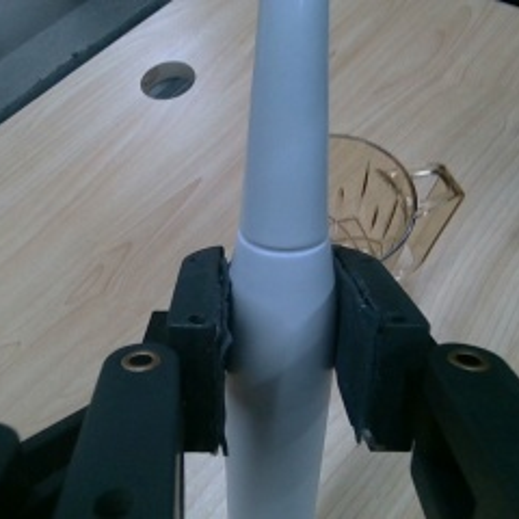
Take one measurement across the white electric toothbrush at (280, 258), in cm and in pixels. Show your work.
Actual size: about 1.9 cm
Opposite edges: (234, 258), (332, 260)
Size in pixels = sqrt((332 - 234)^2 + (260 - 258)^2) = 98 px
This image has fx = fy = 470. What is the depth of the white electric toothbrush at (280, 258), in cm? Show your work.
Distance = focal length * actual size / size in pixels = 470 * 1.9 / 98 = 9.1 cm
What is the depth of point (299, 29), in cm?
7.7
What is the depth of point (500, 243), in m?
0.302
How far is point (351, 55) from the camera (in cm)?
40.4
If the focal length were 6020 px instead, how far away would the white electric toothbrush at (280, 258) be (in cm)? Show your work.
Distance = focal length * actual size / size in pixels = 6020 * 1.9 / 98 = 116.7 cm
